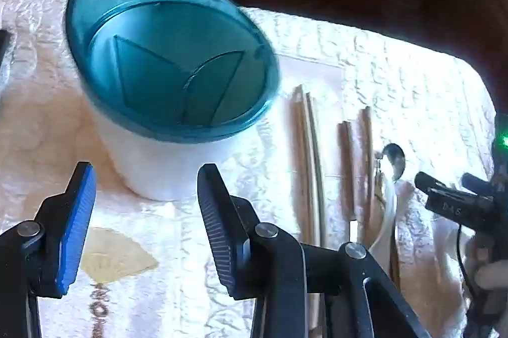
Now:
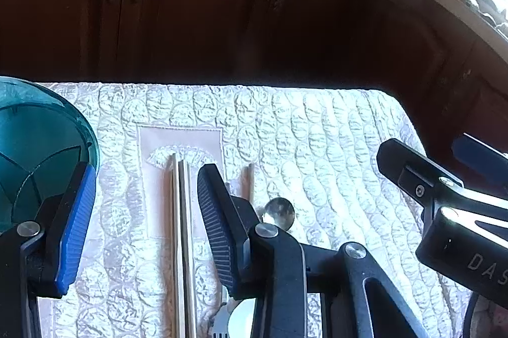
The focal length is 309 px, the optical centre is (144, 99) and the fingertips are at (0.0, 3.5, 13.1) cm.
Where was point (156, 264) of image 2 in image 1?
[291, 200]
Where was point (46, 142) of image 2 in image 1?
[201, 44]
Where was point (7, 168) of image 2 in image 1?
[157, 67]
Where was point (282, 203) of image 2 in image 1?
[396, 150]
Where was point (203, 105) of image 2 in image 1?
[327, 39]
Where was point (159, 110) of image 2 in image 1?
[288, 38]
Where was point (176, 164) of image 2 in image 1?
[303, 96]
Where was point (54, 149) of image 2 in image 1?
[214, 52]
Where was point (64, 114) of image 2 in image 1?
[224, 14]
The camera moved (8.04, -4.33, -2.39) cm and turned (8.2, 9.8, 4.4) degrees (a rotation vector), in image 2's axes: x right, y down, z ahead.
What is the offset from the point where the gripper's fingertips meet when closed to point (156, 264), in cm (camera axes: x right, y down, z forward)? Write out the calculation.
In image 1: (291, 200)
Lens distortion: too large to triangulate
Depth by eye ≈ 25.9 cm
Right of the camera ≈ 1.1 cm
Down from the camera ≈ 15.4 cm
From the fingertips = (right, down, depth) - fingertips = (1.1, 15.4, 25.9) - (0.0, 3.5, 13.1) = (1.1, 11.9, 12.8) cm
Would the fingertips close on that exact spot? no
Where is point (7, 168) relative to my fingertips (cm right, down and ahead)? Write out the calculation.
In image 1: (157, 67)
Lens distortion: too large to triangulate
Depth by eye ≈ 23.2 cm
Right of the camera ≈ -11.3 cm
Down from the camera ≈ 5.6 cm
From the fingertips = (right, down, depth) - fingertips = (-11.3, 5.6, 23.2) - (0.0, 3.5, 13.1) = (-11.3, 2.1, 10.1) cm
Would the fingertips close on that exact spot? no
